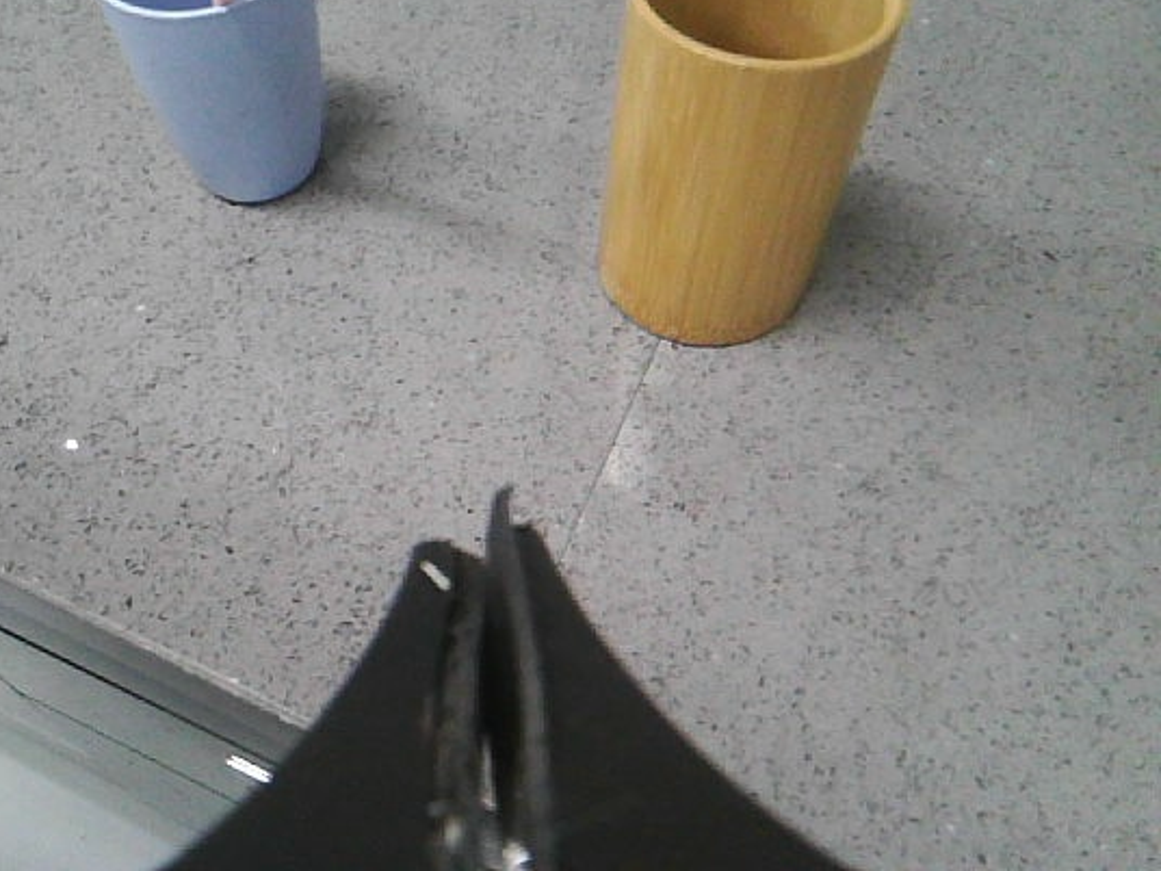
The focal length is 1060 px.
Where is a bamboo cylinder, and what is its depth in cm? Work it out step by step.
Position in the image: (763, 9)
Opposite edges: (617, 81), (847, 165)
Size in pixels = √((847 - 617)² + (165 - 81)²) = 245 px
True size ≈ 7.7 cm
Distance = focal length × true size / size in pixels = 1060 × 7.7 / 245 = 33.3 cm
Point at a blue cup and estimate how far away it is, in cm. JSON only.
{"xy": [230, 74], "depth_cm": 38.4}
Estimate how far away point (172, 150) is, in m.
0.48
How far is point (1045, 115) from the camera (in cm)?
46.6
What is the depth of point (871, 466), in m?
0.36
